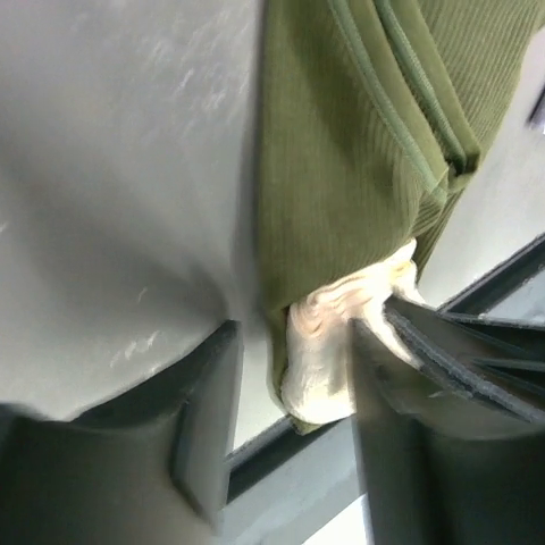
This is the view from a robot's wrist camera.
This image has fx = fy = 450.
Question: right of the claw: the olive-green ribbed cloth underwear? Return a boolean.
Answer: true

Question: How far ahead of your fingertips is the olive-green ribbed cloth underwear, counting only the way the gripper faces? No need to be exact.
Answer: approx. 27mm

